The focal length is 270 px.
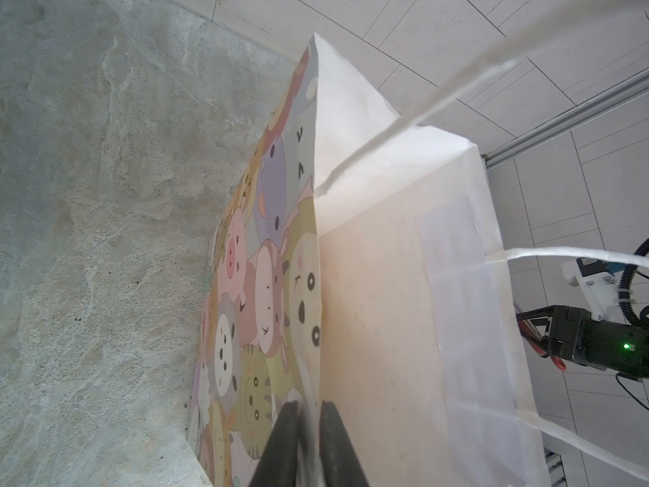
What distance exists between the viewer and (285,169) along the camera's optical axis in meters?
0.112

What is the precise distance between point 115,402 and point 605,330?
0.591m

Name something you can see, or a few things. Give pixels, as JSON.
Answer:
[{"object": "paper bag", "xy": [371, 295]}]

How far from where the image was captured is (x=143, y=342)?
264 millimetres

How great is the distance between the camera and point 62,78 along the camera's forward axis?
0.284m

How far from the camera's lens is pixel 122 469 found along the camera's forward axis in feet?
0.756

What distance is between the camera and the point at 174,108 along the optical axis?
0.345 m

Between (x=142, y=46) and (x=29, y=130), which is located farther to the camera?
(x=142, y=46)

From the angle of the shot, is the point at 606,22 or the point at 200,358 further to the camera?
the point at 606,22

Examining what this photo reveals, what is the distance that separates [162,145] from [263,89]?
0.612ft

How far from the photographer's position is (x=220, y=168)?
1.181 feet

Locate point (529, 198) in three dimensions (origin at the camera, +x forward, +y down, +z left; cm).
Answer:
(77.5, -11.1, -55.0)

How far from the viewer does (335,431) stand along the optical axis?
6.9 cm

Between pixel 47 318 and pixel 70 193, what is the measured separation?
11.6 centimetres

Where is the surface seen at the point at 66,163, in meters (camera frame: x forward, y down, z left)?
(0.266, -0.077, 0.266)

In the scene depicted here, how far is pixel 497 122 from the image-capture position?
73.0 cm

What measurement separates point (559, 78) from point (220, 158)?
2.342 feet

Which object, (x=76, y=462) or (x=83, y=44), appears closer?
(x=76, y=462)
